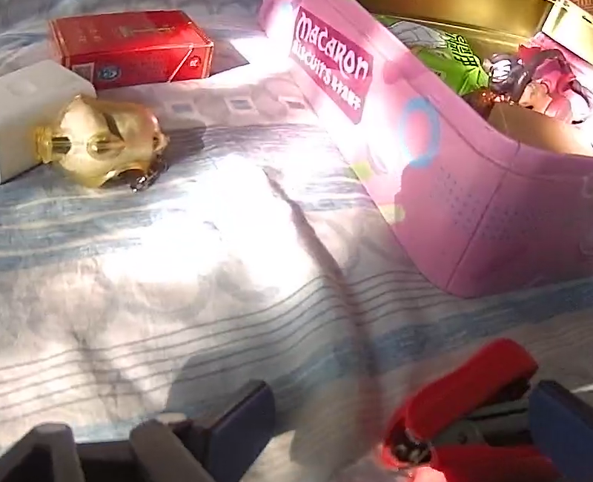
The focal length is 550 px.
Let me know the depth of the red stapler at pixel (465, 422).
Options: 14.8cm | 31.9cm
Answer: 14.8cm
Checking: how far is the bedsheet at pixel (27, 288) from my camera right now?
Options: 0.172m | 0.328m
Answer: 0.172m
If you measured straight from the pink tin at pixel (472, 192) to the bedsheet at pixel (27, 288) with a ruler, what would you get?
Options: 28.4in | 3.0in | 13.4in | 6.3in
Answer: 6.3in
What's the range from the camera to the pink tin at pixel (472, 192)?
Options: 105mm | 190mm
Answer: 190mm
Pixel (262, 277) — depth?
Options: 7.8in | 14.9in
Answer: 7.8in
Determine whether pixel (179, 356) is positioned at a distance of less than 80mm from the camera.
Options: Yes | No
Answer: No
